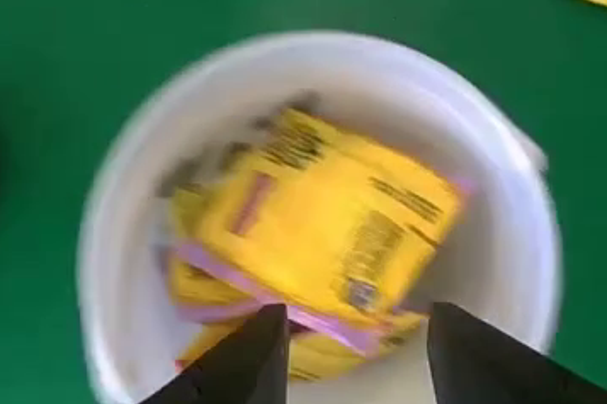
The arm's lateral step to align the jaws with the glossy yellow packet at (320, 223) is 0.009m to the left.
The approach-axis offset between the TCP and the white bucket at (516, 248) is 0.080m.
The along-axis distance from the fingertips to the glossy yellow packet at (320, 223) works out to 0.090m.
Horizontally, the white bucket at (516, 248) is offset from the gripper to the right.
